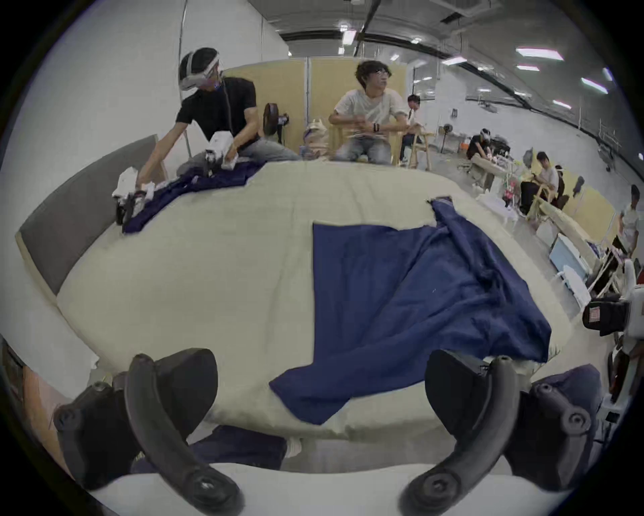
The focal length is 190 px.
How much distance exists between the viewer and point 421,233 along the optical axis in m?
0.43

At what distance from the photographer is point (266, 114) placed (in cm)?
144.1

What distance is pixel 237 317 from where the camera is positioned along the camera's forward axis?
300 mm

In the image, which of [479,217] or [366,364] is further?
[479,217]

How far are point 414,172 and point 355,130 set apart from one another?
0.72 metres

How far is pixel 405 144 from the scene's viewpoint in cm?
268.6

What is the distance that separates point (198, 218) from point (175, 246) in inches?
5.93

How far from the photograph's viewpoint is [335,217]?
21.19 inches

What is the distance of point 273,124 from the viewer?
149.1cm

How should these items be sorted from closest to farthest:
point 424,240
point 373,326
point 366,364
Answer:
point 366,364 < point 373,326 < point 424,240

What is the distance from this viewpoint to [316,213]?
0.56 m

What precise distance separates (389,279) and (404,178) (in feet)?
2.49

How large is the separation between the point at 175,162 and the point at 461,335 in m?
1.99

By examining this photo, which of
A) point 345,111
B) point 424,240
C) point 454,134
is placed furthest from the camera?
point 454,134

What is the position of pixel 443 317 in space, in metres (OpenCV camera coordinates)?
(0.212, 0.102, 0.279)

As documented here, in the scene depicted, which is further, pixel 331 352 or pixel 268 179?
pixel 268 179

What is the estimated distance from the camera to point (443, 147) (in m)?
5.40

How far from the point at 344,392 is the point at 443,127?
8072mm

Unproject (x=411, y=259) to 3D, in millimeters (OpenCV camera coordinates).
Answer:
(197, 1, 389)

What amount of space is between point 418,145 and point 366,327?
349.7 centimetres

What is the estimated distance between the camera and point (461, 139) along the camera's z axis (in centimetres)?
508.2

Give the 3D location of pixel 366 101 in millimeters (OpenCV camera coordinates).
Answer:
(341, -1221, 1122)

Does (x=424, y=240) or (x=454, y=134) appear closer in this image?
(x=424, y=240)
